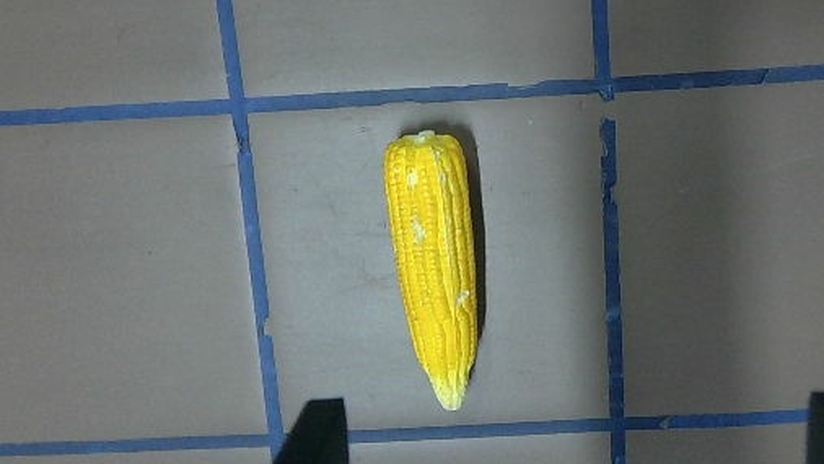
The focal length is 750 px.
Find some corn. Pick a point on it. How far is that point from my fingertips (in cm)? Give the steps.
Where the fingertips would meet: pixel (570, 413), depth: about 16.0 cm
Corn: pixel (427, 179), depth: about 45.0 cm
Forward = object depth - fingertip depth = 45.0 - 16.0 = 29.0 cm
Right of the fingertips: about -6.4 cm
Down from the fingertips: about -3.4 cm
Distance = sqrt(forward^2 + right^2 + down^2) = sqrt(29.0^2 + (-6.4)^2 + (-3.4)^2) = 29.9 cm
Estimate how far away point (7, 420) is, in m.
0.53
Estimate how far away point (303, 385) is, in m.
0.53
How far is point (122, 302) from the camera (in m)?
0.52
